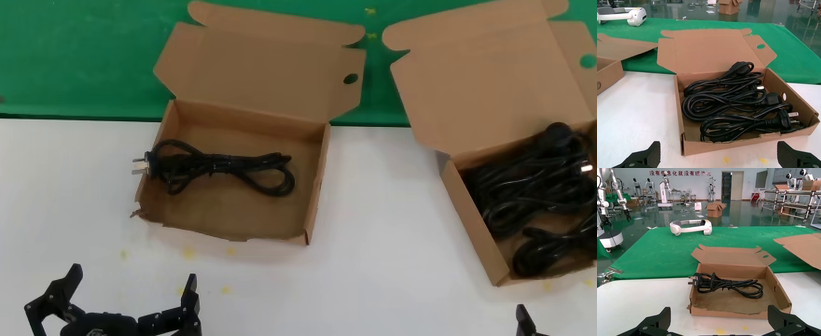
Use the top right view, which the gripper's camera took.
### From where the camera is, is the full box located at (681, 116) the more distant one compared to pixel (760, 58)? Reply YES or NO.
NO.

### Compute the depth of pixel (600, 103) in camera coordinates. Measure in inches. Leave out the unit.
14.8

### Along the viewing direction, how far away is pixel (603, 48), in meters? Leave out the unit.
0.552

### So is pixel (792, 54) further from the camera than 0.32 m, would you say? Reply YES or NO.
YES.

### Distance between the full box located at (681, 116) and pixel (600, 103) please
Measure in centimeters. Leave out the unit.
22.3

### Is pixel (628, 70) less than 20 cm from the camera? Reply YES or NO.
NO.

